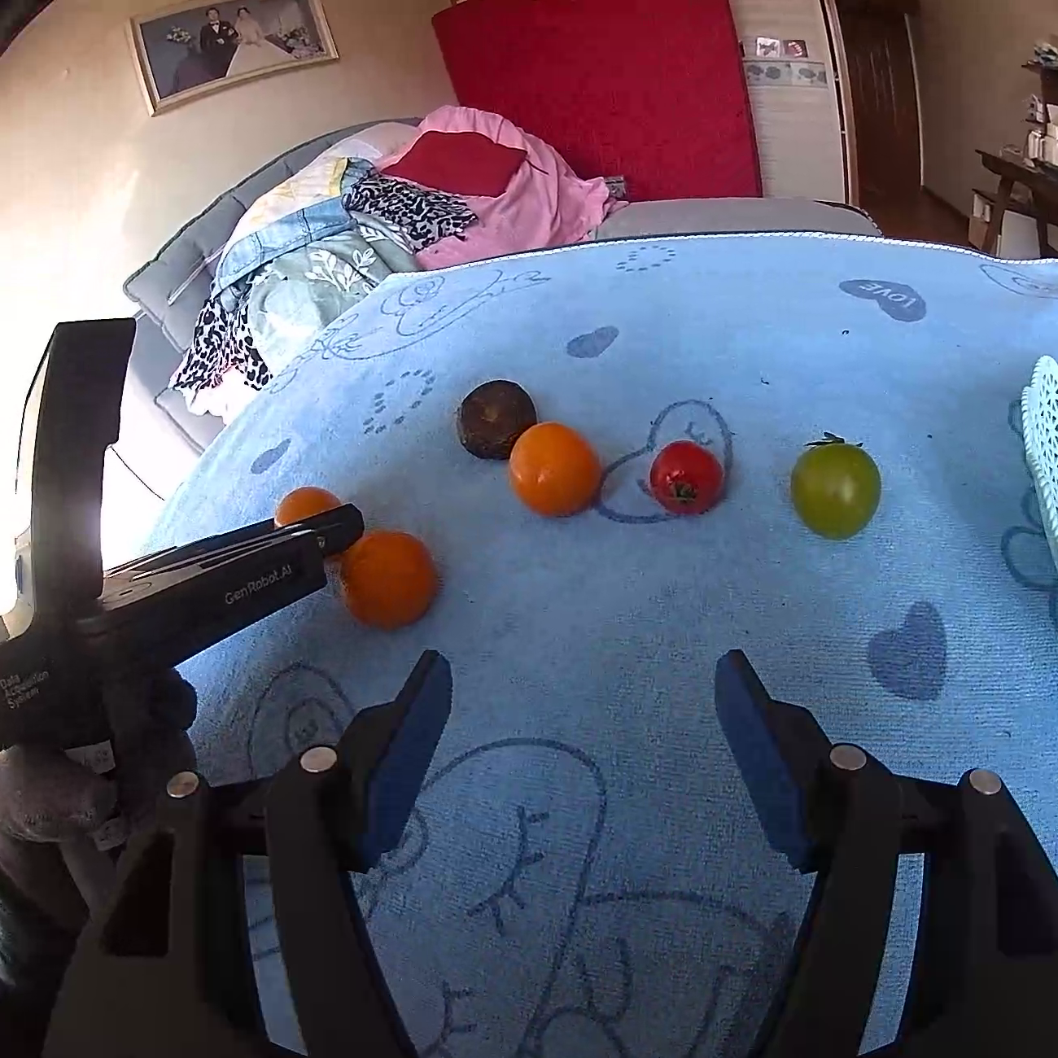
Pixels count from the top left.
If this shot were printed on clear film and looked at from the back, would the dark brown fruit at (496,413) appear on the left or right of the red tomato at (686,479)? Answer: Right
If the arm was aimed at the red tomato at (686,479) but stopped at the dark brown fruit at (496,413), on which side of its target did it miss, left or right? Answer: Left
